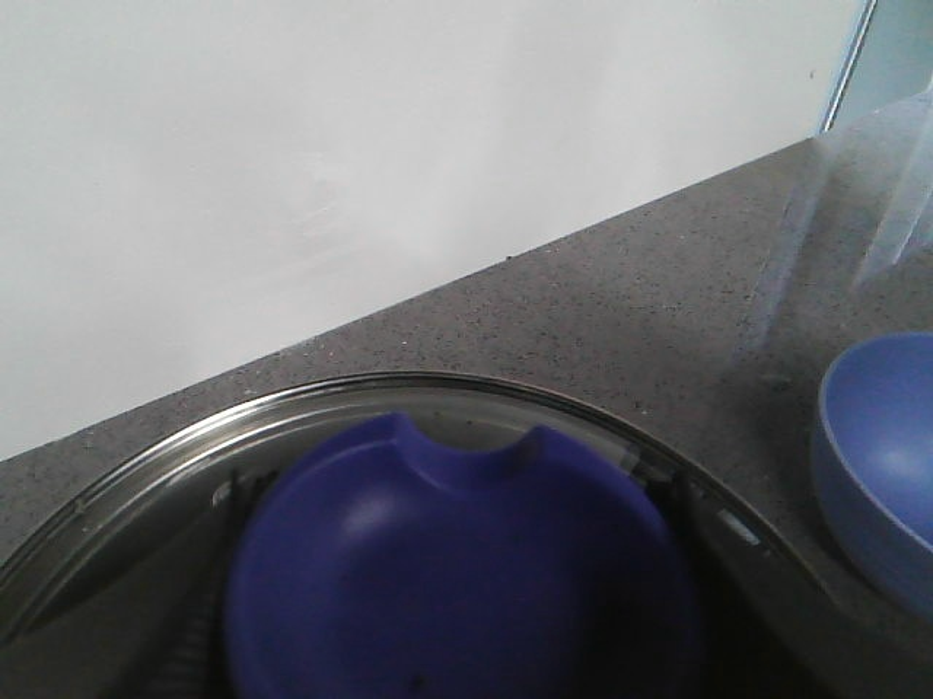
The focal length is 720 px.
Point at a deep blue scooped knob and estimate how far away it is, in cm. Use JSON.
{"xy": [410, 567], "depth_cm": 9.5}
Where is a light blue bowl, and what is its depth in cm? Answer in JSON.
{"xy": [872, 436], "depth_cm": 35.0}
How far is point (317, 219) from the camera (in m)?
0.392
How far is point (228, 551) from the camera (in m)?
0.089
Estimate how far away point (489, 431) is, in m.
0.177
